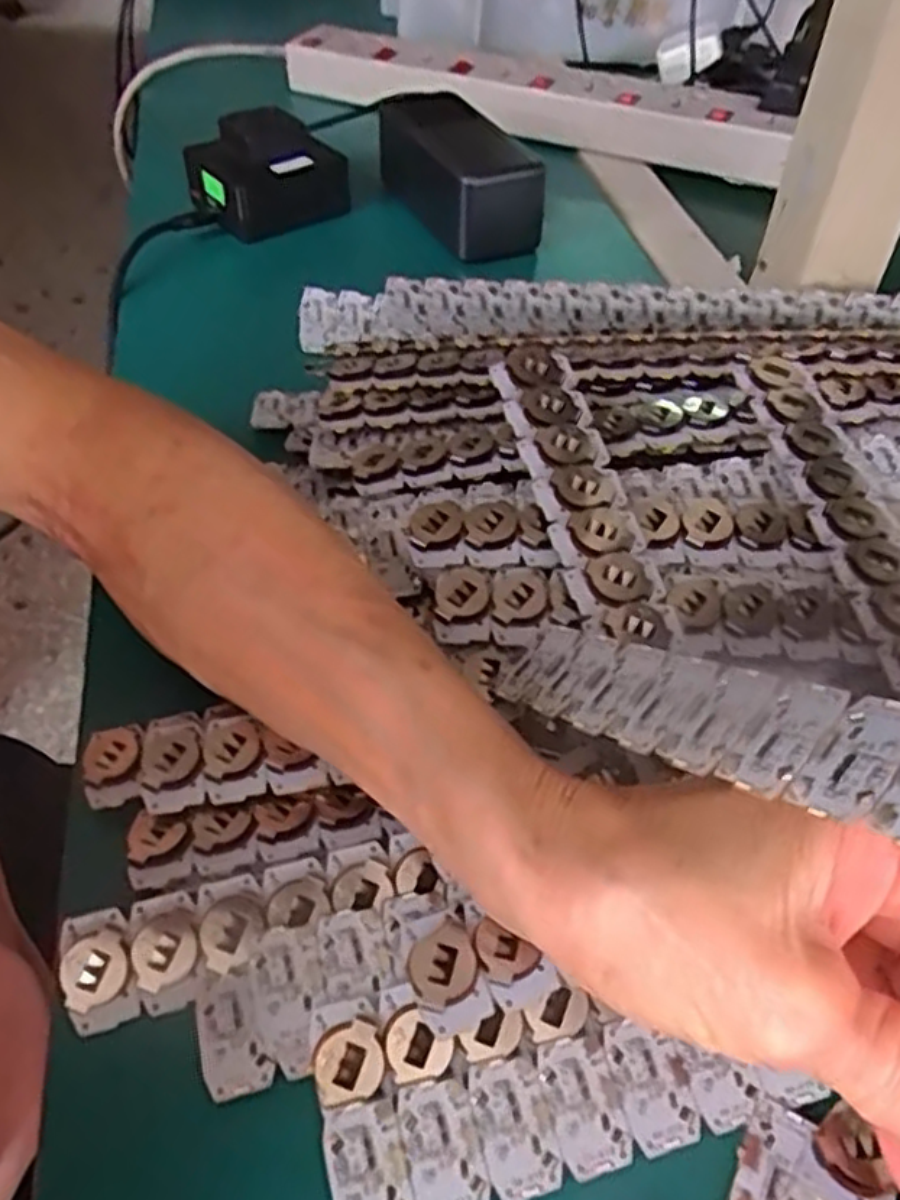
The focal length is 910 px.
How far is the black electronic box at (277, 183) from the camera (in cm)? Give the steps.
Edge pixels: (185, 172), (348, 172)
True size ≈ 9.8 cm
Size in pixels = 348 - 185 = 163 px
Depth = focal length × true size / size in pixels = 910 × 9.8 / 163 = 54.7 cm
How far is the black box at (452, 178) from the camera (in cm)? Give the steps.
Edge pixels: (383, 100), (536, 250)
True size ≈ 12.8 cm
Size in pixels = √((536 - 383)² + (250 - 100)²) = 214 px
Depth = focal length × true size / size in pixels = 910 × 12.8 / 214 = 54.4 cm
